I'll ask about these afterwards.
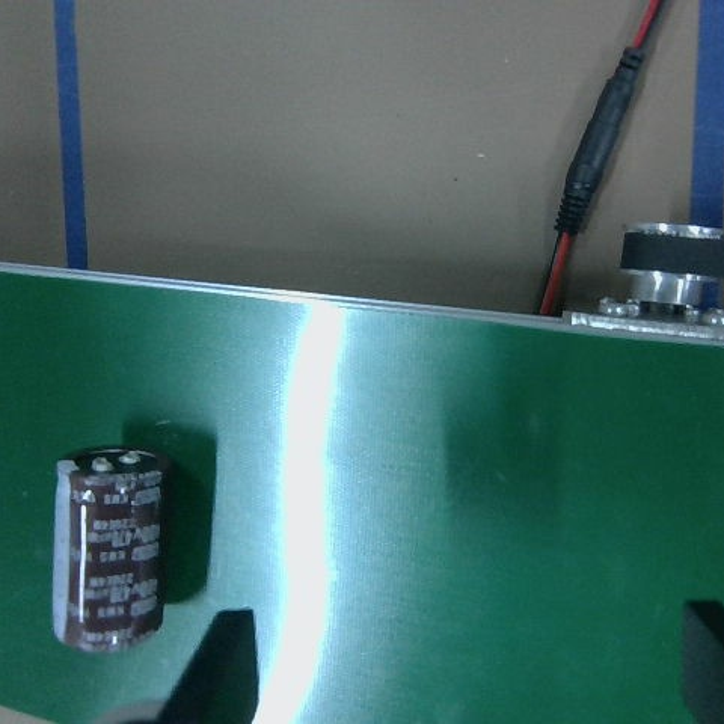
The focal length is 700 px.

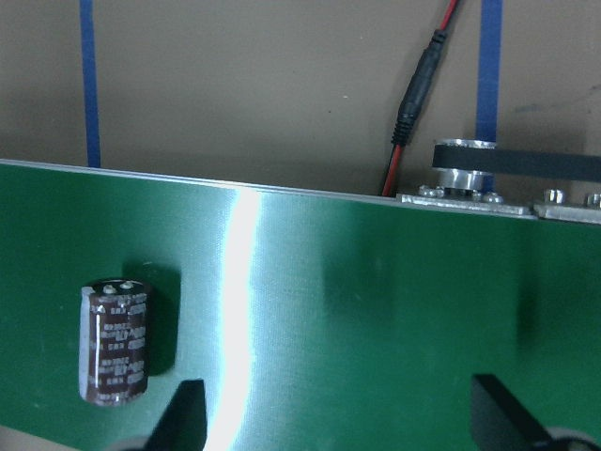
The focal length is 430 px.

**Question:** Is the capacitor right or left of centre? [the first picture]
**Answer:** Left

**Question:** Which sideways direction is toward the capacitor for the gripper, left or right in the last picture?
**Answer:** Left

